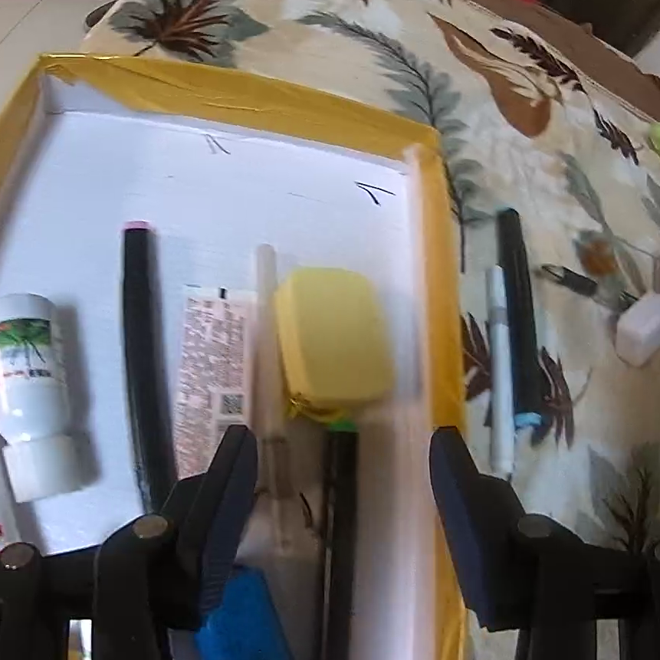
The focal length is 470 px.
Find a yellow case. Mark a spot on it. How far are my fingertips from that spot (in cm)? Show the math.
Where the fingertips would meet: pixel (342, 434), depth ≈ 13.1 cm
Yellow case: pixel (328, 310), depth ≈ 20.5 cm
Ahead = object depth − fingertip depth = 20.5 − 13.1 = 7.4 cm
Right of the fingertips ≈ -0.6 cm
Down from the fingertips ≈ -3.5 cm
Straight-line distance = √(ahead² + right² + down²) = √(7.4² + (-0.6)² + (-3.5)²) = 8.2 cm
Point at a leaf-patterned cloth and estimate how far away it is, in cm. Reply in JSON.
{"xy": [635, 456], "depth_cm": 27.4}
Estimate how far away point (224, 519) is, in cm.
8.8
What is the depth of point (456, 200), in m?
0.298
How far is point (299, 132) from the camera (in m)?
0.251
